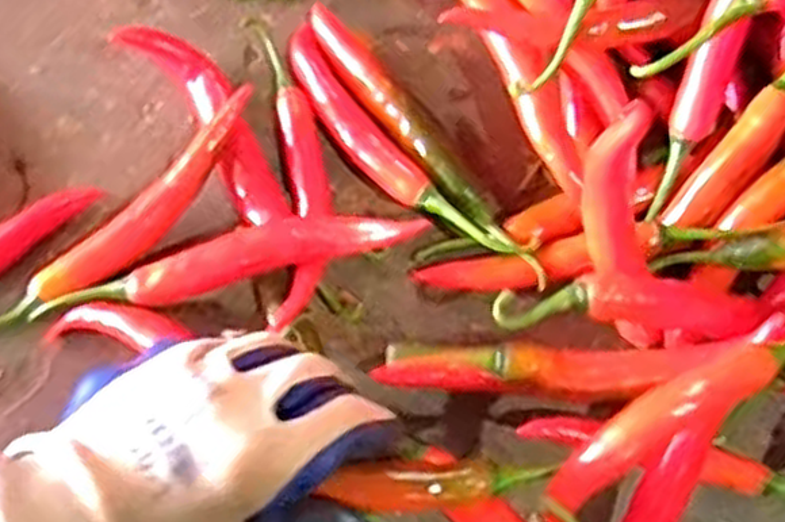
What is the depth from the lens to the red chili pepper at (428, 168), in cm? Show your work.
Edges: (321, 5), (540, 285)
True size across the view ≈ 16.2 cm
Apparent size = √((540 - 321)² + (285 - 5)²) = 355 px
Focal length ≈ 950 px
Depth = focal length · true size / apparent size = 950 · 16.2 / 355 = 43.4 cm
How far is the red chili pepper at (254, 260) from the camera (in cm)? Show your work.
Edges: (30, 319), (419, 217)
True size across the view ≈ 17.4 cm
Apparent size = √((419 - 30)² + (319 - 217)²) = 402 px
Depth = focal length · true size / apparent size = 950 · 17.4 / 402 = 41.1 cm
